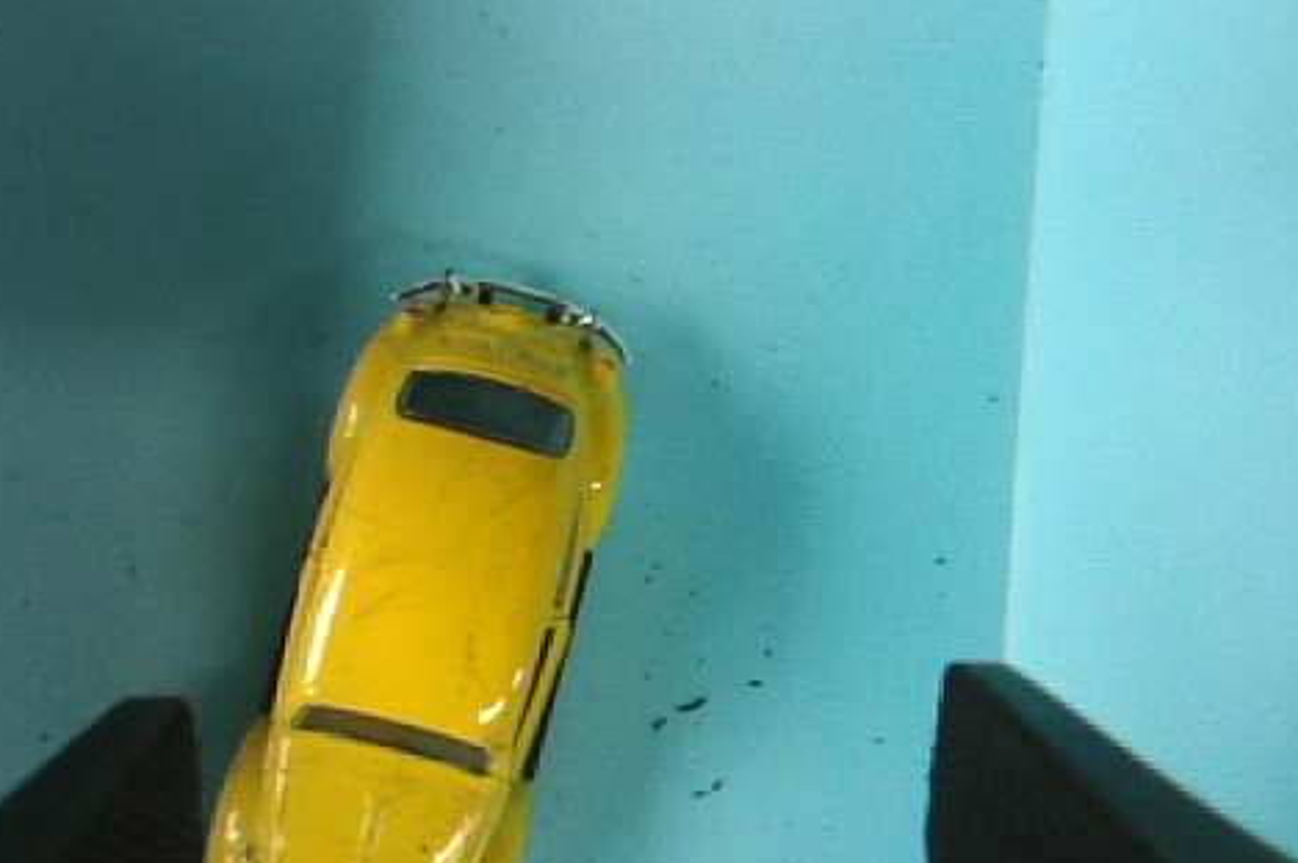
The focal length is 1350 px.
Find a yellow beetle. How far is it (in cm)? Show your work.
Position in the image: (375, 800)
Edges: (297, 597), (562, 665)
Span in pixels = sqrt((562 - 297)^2 + (665 - 597)^2) = 274 px
Actual span: about 3.9 cm
Depth = focal length * actual span / span in pixels = 1350 * 3.9 / 274 = 19.2 cm
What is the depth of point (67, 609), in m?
0.23
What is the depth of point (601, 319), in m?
0.24
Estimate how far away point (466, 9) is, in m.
0.25
